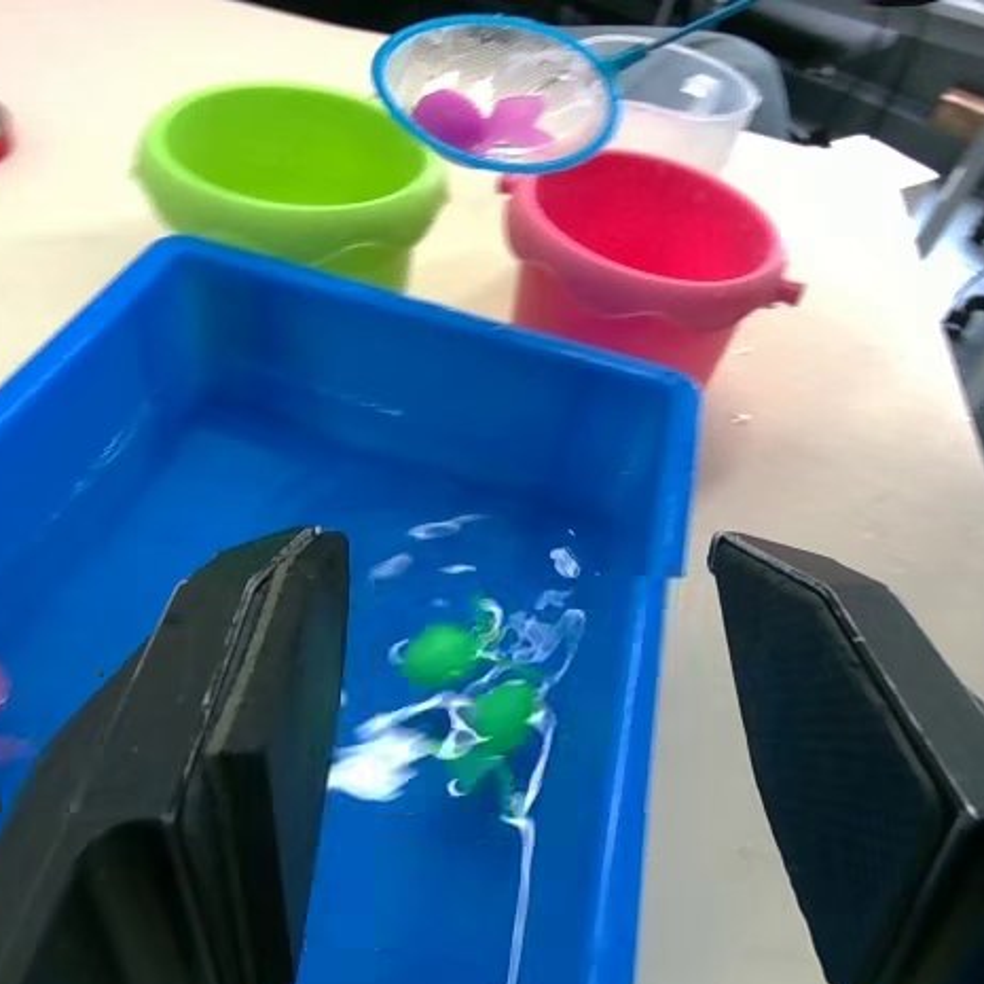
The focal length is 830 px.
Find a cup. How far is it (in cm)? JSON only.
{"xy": [362, 212], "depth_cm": 28.8}
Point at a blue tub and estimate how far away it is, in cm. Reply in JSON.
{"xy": [235, 396], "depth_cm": 30.3}
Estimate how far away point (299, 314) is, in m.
0.274
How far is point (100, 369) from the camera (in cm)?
24.3
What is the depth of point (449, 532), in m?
0.282
